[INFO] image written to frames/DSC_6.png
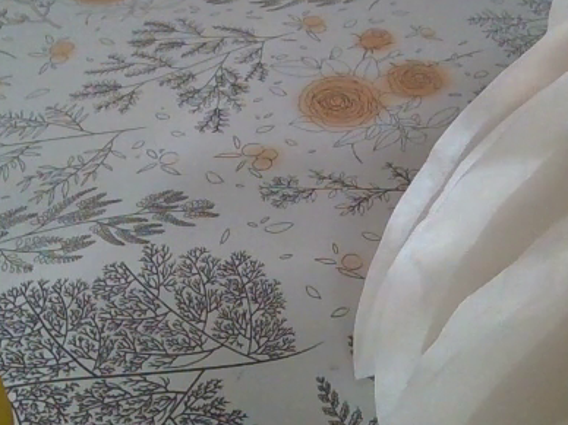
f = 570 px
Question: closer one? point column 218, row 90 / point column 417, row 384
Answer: point column 417, row 384

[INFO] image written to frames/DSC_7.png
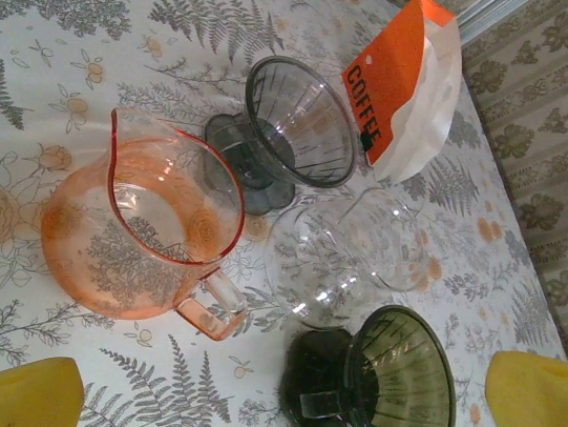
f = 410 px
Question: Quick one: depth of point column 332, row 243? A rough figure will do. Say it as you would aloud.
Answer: thirty-nine centimetres

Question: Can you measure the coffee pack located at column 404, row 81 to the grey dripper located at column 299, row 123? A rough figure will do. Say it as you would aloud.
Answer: fifteen centimetres

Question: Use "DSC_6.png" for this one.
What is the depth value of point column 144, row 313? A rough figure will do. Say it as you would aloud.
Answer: twenty centimetres

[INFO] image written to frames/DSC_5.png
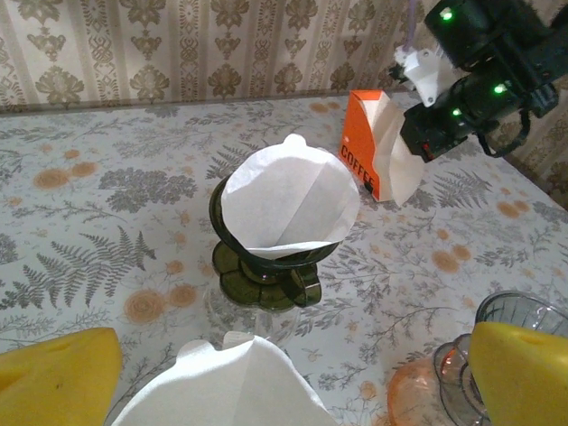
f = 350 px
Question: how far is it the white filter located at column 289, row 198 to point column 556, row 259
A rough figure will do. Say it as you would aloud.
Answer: fifty-one centimetres

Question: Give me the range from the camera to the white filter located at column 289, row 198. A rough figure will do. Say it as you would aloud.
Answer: thirty centimetres

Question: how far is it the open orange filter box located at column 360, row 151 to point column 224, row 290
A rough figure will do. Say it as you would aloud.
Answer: thirty-five centimetres

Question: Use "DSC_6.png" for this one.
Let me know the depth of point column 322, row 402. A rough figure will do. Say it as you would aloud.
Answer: eighteen centimetres

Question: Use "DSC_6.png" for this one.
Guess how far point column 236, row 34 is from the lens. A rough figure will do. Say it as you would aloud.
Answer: thirty-one centimetres

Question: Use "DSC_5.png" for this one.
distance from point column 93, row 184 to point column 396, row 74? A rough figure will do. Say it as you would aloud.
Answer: forty-two centimetres

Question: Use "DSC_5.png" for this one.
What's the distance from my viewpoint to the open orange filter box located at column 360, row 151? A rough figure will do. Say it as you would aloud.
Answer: fifty-six centimetres

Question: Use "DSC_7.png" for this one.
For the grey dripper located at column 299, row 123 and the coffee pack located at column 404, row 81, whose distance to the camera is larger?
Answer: the coffee pack

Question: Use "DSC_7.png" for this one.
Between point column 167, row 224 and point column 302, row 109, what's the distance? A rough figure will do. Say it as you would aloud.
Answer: fourteen centimetres

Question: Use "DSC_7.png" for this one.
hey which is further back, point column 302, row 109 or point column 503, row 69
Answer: point column 503, row 69

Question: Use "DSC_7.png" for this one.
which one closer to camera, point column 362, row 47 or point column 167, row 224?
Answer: point column 167, row 224

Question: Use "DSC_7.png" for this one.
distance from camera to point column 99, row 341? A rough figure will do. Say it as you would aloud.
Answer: twenty-four centimetres

